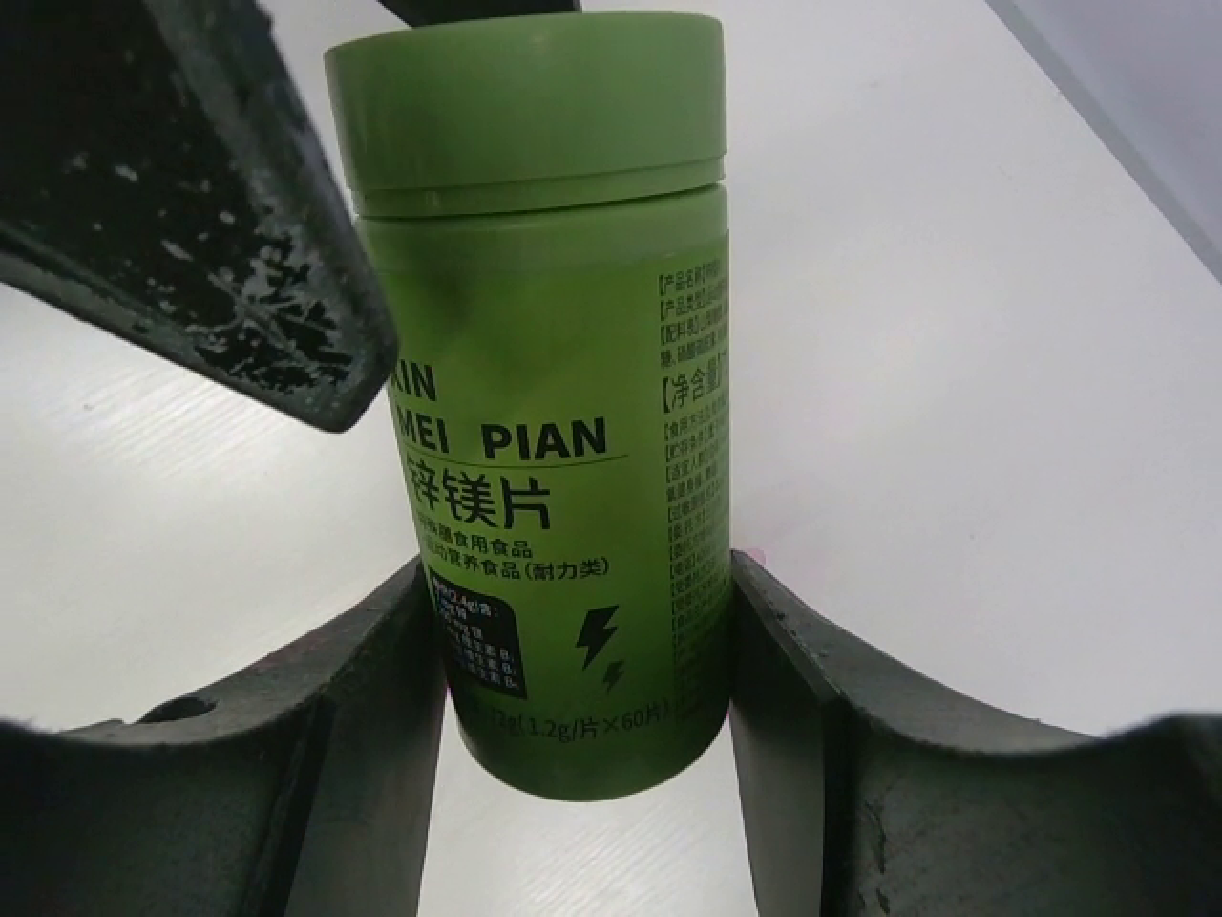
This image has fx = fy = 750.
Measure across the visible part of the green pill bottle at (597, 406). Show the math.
True span ~ 4.6 cm
Edges: (393, 411), (727, 403)
Span in pixels = sqrt((727 - 393)**2 + (411 - 403)**2) = 334 px
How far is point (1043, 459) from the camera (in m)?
0.410
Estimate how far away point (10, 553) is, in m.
0.347
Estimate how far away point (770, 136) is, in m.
0.435
